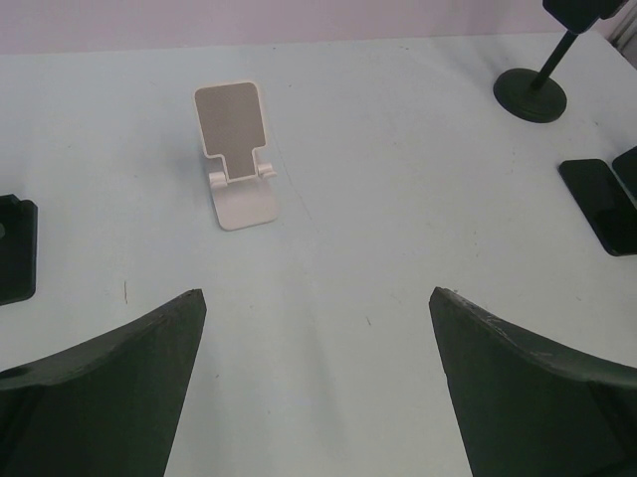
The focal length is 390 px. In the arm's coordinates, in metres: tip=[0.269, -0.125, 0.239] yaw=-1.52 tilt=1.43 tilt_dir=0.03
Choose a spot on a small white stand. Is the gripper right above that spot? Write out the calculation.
Small white stand: at (229, 108)
Spot straight below the gripper: (291, 396)
Gap right in the image: about -0.073 m
Gap up in the image: about 0.243 m
Image right, in the arm's axes = (cos(yaw), sin(yaw)) = (cos(-1.52), sin(-1.52)) = (0.051, -0.999)
Image up, in the arm's axes = (-sin(yaw), cos(yaw)) = (0.999, 0.051)
Move = gap right * image right + gap up * image up = -0.073 * (0.051, -0.999) + 0.243 * (0.999, 0.051) = (0.239, 0.085) m
Target = tip + move = (0.269, -0.125) + (0.239, 0.085) = (0.508, -0.040) m
Length of the move = sqrt(0.239^2 + 0.085^2) = 0.254 m
Lined up (within 0.02 m)? 0.254 >= 0.02, so no
